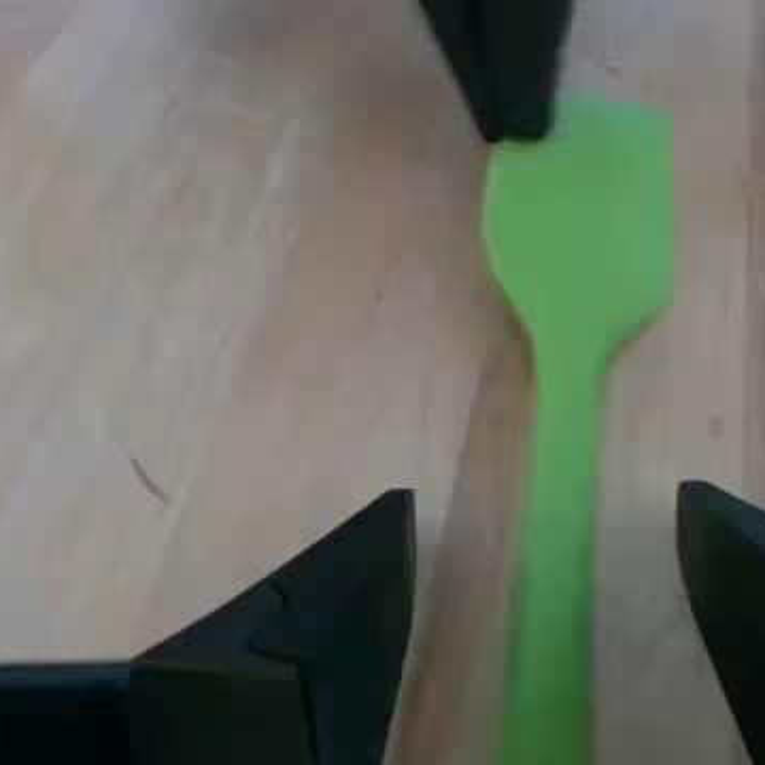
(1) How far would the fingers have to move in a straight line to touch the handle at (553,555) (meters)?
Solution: 0.008 m
